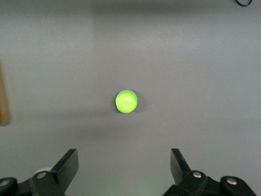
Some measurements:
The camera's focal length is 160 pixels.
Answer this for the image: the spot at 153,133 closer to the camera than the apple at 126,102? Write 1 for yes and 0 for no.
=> 0
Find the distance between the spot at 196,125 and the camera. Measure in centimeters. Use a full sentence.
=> The distance from the camera to the spot at 196,125 is 60.1 cm.
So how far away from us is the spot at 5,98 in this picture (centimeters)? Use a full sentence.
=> Relative to the camera, the spot at 5,98 sits at a depth of 57.7 cm.
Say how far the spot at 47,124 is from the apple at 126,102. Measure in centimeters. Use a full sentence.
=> The distance from the spot at 47,124 to the apple at 126,102 is 32.9 cm.
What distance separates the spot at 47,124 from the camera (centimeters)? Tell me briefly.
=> The spot at 47,124 sits 59.9 cm from the camera.
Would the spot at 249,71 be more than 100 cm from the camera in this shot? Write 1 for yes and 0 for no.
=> 0
